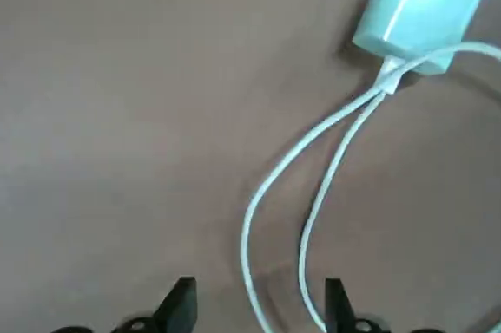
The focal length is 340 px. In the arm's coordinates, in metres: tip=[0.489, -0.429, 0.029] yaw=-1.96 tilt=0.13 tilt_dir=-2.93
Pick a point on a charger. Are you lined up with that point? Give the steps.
Charger: at (422, 9)
Spot straight below the gripper: (261, 260)
Offset right in the image ≈ 0.069 m
Offset up in the image ≈ 0.124 m
Image right, in the arm's axes = (cos(yaw), sin(yaw)) = (cos(-1.96), sin(-1.96)) = (-0.379, -0.925)
Image up, in the arm's axes = (-sin(yaw), cos(yaw)) = (0.925, -0.379)
Move = offset right * image right + offset up * image up = 0.069 * (-0.379, -0.925) + 0.124 * (0.925, -0.379) = (0.089, -0.111) m
Target = tip + move = (0.489, -0.429) + (0.089, -0.111) = (0.578, -0.540) m
Length of the move = sqrt(0.089^2 + (-0.111)^2) = 0.142 m
Lined up (within 0.02 m)? 0.142 >= 0.02, so no
